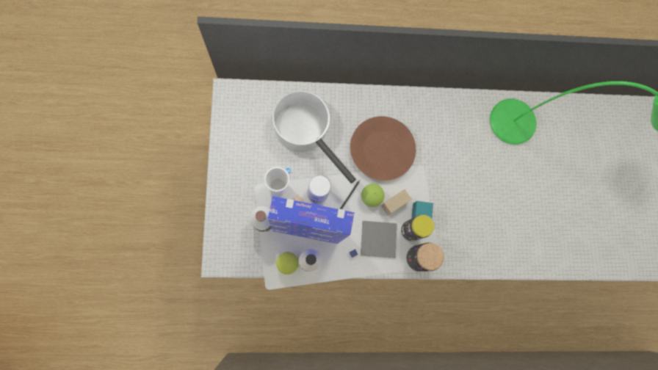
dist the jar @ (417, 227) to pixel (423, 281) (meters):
1.0
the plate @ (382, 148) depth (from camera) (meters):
1.5
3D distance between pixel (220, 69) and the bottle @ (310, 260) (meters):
0.7
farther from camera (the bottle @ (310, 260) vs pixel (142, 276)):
pixel (142, 276)
